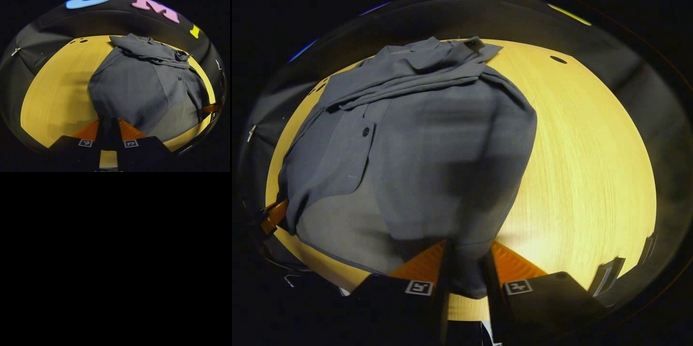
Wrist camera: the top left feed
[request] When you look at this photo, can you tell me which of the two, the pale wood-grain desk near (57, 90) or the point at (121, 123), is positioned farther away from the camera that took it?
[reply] The pale wood-grain desk near (57, 90).
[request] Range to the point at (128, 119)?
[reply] 13.7 centimetres.
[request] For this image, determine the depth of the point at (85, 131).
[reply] 8.2 centimetres.
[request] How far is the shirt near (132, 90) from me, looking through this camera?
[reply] 17.4 centimetres.
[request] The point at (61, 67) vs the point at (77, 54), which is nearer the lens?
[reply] The point at (61, 67).
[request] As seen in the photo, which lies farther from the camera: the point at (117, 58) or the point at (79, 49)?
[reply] The point at (79, 49).
